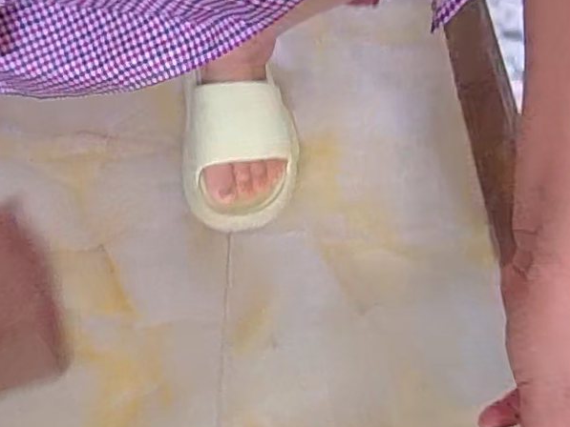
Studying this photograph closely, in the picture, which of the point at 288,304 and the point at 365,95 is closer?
the point at 288,304

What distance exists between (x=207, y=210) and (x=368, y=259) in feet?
0.501

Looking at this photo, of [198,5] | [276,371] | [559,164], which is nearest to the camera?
[559,164]

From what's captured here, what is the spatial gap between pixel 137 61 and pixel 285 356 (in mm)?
266

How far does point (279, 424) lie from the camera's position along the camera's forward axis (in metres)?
0.445

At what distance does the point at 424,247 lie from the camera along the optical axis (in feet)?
1.774

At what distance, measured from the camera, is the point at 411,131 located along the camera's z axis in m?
0.626

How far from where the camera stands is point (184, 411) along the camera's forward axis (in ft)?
1.425

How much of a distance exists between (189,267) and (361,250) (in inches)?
6.27

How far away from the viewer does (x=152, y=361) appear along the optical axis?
0.449m

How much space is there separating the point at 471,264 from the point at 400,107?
198 millimetres

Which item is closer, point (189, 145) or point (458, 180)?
point (189, 145)

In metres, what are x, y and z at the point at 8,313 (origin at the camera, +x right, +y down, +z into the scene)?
(-0.232, 0.084, 0.440)

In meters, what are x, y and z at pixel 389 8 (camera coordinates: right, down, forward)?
(0.122, -0.250, 0.700)

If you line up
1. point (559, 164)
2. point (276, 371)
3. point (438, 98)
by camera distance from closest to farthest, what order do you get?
point (559, 164)
point (276, 371)
point (438, 98)

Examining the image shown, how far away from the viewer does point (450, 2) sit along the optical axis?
328 millimetres

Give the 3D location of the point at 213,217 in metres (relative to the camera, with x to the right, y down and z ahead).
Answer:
(-0.066, 0.004, 0.501)

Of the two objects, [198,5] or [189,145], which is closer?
[198,5]

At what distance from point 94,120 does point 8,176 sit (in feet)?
0.349

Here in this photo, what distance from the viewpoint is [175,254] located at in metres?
0.504

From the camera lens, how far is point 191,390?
1.455 feet

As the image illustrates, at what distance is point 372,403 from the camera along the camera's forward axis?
0.461 m

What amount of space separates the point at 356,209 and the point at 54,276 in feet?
0.956
